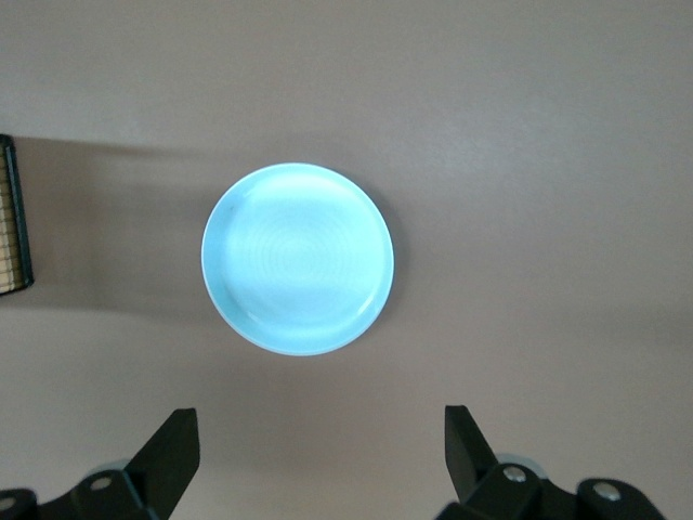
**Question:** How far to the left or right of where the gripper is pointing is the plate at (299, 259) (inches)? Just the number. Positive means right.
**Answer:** -1.4

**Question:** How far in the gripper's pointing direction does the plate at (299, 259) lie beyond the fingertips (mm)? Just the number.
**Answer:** 262

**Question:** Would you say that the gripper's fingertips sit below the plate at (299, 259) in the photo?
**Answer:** yes

